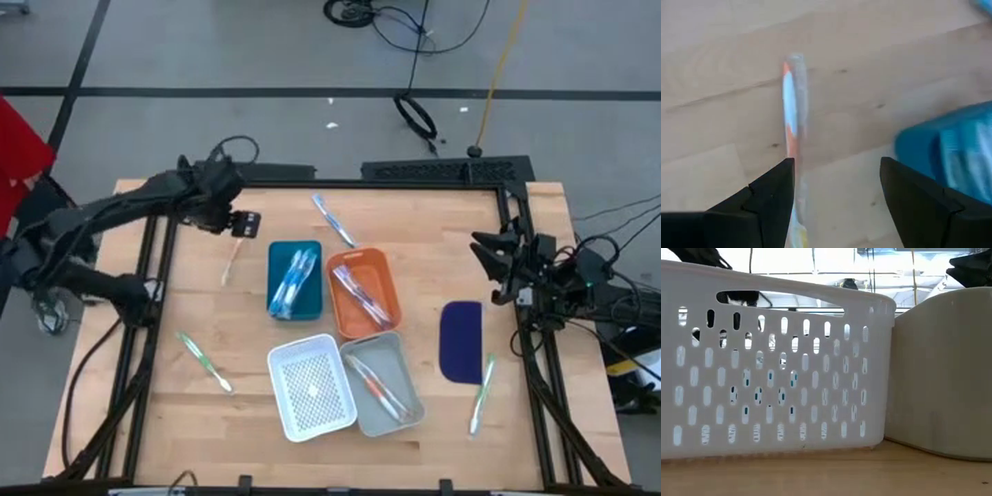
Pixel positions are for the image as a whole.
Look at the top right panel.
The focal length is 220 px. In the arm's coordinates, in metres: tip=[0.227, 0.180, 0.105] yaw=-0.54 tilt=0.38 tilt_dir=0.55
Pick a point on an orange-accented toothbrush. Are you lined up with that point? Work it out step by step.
Orange-accented toothbrush: at (792, 113)
Going straight down, the gripper lands at: (806, 144)
Gap right in the image ≈ -0.014 m
Gap up in the image ≈ 0.031 m
Image right, in the arm's axes = (cos(yaw), sin(yaw)) = (cos(-0.54), sin(-0.54)) = (0.858, -0.514)
Image up, in the arm's axes = (-sin(yaw), cos(yaw)) = (0.514, 0.858)
Move = gap right * image right + gap up * image up = -0.014 * (0.858, -0.514) + 0.031 * (0.514, 0.858) = (0.004, 0.034) m
New position = tip + move = (0.227, 0.180) + (0.004, 0.034) = (0.231, 0.214) m
Length of the move = sqrt(0.004^2 + 0.034^2) = 0.034 m
Lined up (within 0.02 m)? 0.034 >= 0.02, so no
